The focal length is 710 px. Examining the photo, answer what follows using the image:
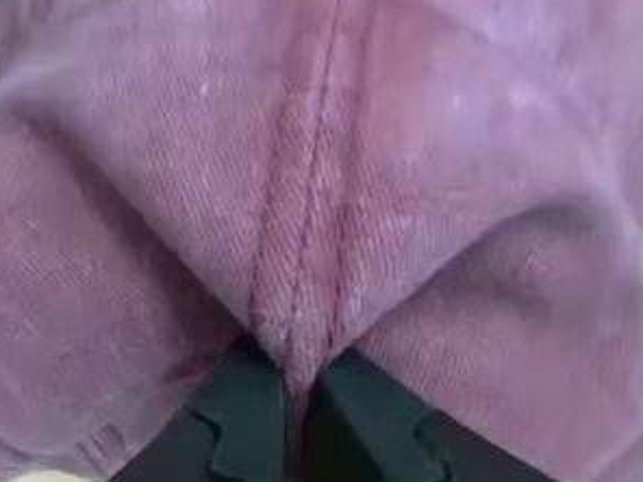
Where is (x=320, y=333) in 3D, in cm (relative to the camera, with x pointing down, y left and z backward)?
(1.2, 0.0, -9.2)

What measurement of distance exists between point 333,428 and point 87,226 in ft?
0.169

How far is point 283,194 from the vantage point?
0.099m

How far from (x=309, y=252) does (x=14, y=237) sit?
0.153 ft

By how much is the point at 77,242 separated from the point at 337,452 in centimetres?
5.4

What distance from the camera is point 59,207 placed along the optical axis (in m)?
0.104

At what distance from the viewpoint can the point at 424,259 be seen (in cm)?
10.3

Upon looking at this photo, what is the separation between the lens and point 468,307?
0.113 m

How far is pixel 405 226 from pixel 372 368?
0.024m

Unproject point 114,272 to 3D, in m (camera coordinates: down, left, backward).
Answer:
(0.005, 0.031, -0.103)

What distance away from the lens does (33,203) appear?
105 mm

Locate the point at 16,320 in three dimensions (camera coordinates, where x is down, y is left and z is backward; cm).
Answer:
(1.2, 4.8, -10.4)

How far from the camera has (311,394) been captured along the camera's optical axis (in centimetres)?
8.4

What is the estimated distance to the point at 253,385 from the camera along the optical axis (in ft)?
0.263

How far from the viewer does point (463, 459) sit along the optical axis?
2.57 inches

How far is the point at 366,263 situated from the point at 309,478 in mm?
29

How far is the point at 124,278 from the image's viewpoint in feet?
0.338
